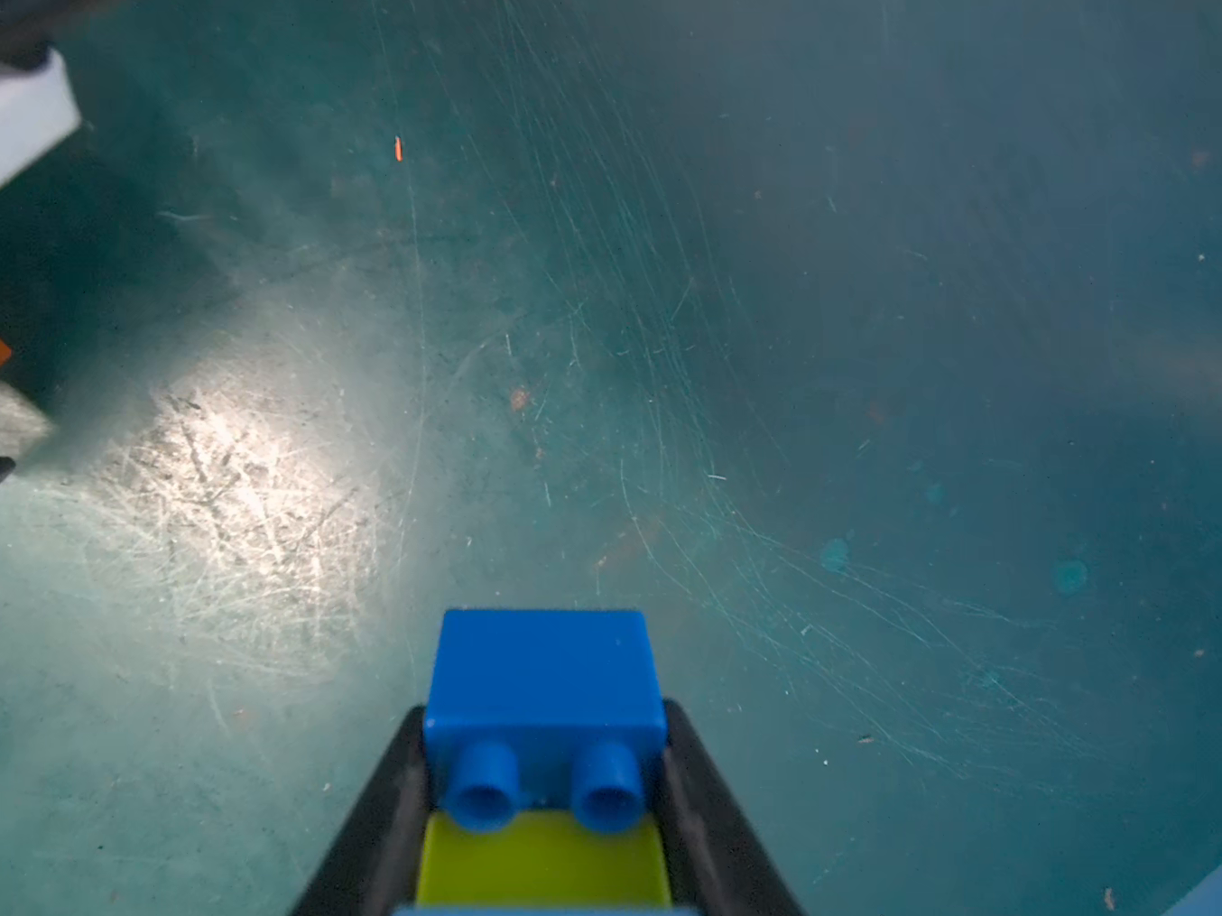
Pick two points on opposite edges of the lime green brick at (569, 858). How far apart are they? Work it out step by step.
True size: about 3.2 cm
Endpoints: (421, 857), (663, 860)
Size in pixels = sqrt((663 - 421)^2 + (860 - 857)^2) = 242 px
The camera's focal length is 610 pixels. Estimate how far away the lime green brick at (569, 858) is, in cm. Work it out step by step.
Depth = focal length * true size / size in pixels = 610 * 3.2 / 242 = 8.1 cm
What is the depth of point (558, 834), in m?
0.082
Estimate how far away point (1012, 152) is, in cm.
21.3
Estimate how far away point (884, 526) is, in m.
0.244
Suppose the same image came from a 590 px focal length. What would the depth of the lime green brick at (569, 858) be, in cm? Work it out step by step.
Depth = focal length * true size / size in pixels = 590 * 3.2 / 242 = 7.8 cm
